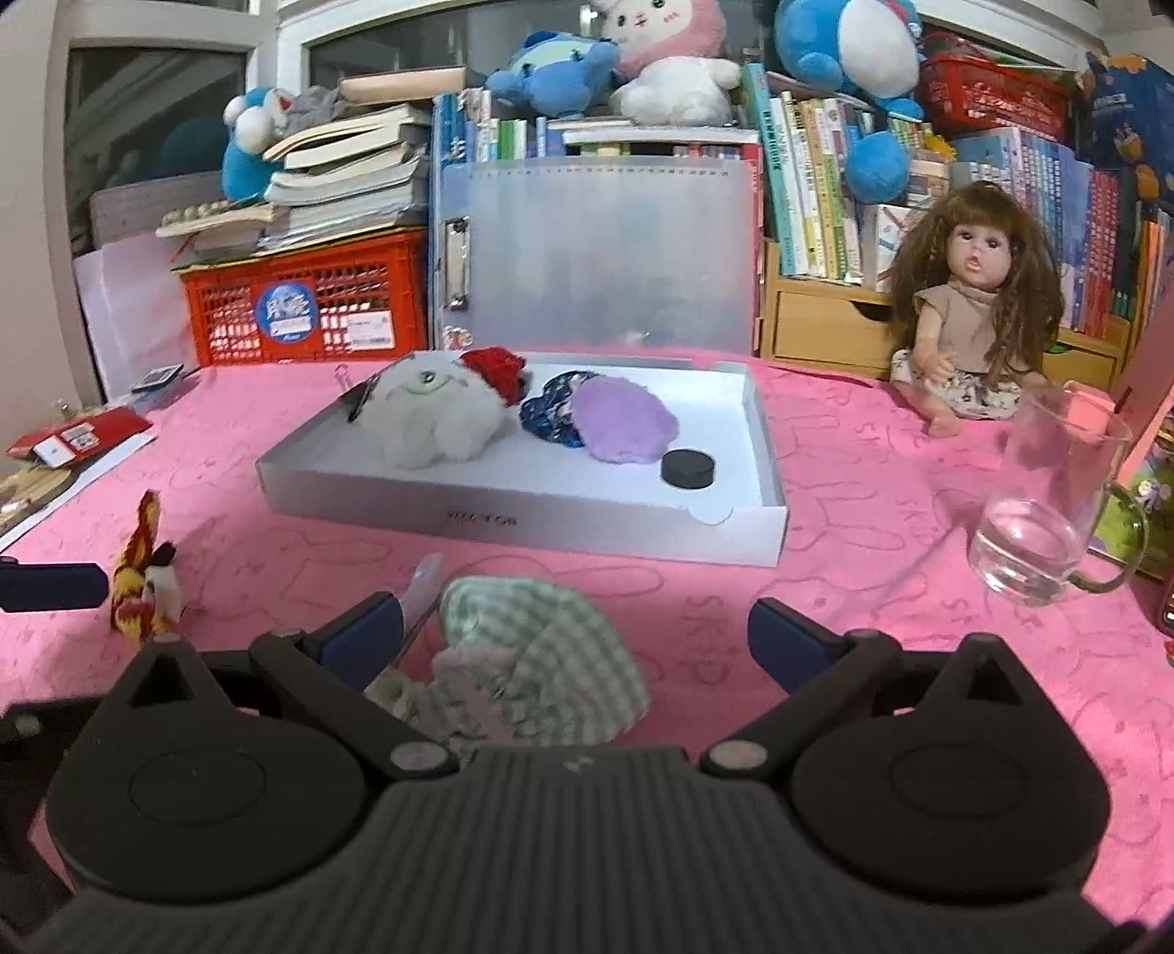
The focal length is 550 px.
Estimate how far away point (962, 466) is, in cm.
34.4
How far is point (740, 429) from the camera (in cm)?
39.3
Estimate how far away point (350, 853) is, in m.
0.038
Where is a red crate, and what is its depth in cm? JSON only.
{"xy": [308, 307], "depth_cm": 58.7}
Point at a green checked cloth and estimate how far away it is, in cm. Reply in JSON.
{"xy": [543, 661], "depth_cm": 15.3}
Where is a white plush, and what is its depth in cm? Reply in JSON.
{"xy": [433, 419], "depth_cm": 34.3}
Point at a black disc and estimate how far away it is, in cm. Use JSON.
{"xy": [687, 467], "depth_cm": 32.3}
